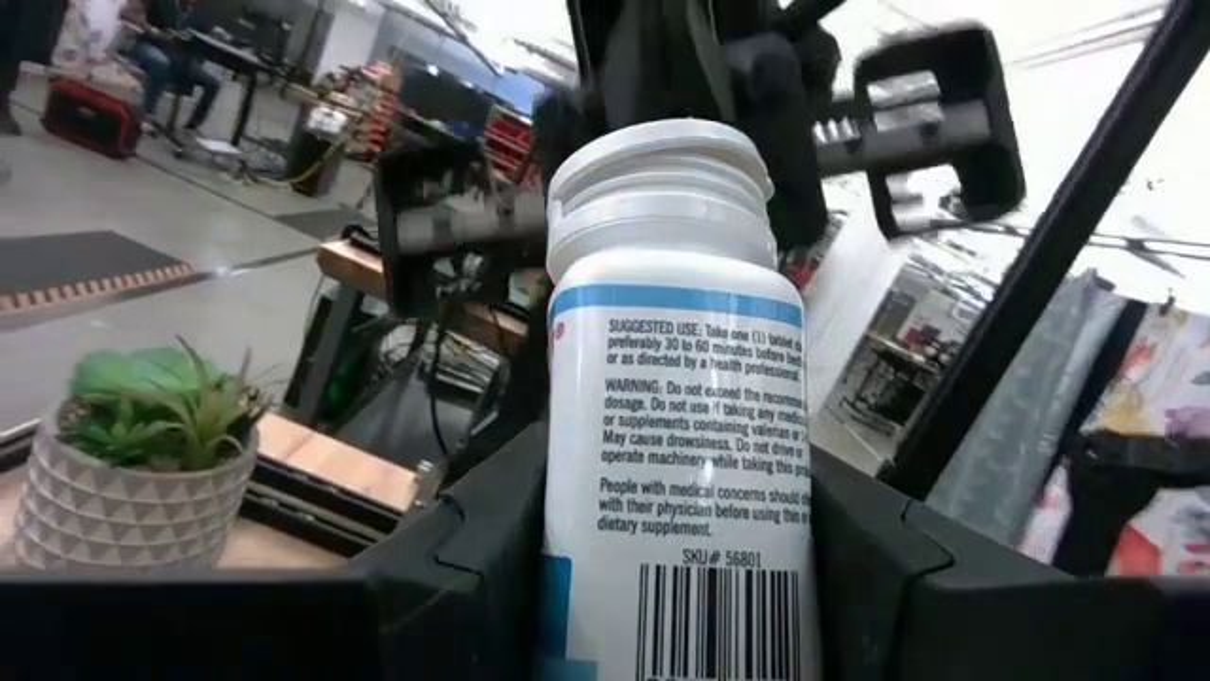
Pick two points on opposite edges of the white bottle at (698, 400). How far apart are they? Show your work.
True span ≈ 3.4 cm
Edges: (551, 400), (804, 400)
Span in pixels = 804 − 551 = 253 px
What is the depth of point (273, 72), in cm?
481.1
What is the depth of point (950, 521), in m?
0.069
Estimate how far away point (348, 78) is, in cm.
493.6
